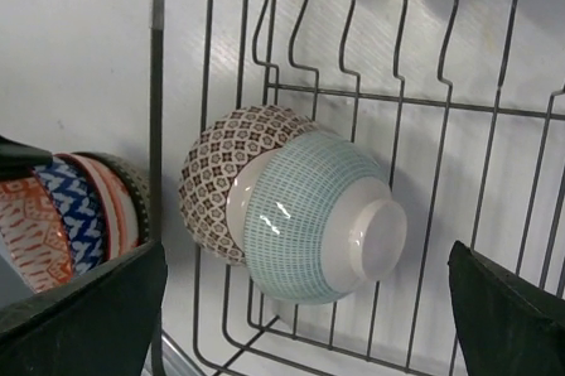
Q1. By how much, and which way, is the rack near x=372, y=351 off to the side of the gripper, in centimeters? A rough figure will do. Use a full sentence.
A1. Taken left-right from the claw, the rack near x=372, y=351 is located 4cm to the right.

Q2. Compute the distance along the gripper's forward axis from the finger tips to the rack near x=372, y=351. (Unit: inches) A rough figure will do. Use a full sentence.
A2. The gripper's remaining advance to be level with the rack near x=372, y=351 is 3in.

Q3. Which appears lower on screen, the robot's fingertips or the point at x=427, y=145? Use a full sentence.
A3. The robot's fingertips are lower in the shot.

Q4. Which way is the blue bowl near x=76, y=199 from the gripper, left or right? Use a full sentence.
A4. Relative to the end effector, the blue bowl near x=76, y=199 falls on the left.

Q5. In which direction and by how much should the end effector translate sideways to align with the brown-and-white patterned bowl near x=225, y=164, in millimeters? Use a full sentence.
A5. Seen from the wrist camera, the brown-and-white patterned bowl near x=225, y=164 is offset from the fingertips by 52mm to the left.

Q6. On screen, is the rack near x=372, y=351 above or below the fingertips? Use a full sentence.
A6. In the image, the rack near x=372, y=351 is below the fingertips.

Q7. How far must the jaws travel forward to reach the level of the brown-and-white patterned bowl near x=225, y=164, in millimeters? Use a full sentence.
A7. Along where the gripper points, the separation between its tips and the brown-and-white patterned bowl near x=225, y=164 is 117mm.

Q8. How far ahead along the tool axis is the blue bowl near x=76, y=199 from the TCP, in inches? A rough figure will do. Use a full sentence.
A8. The blue bowl near x=76, y=199 lies ahead of the gripper tips, along the gripper axis, by 5in.

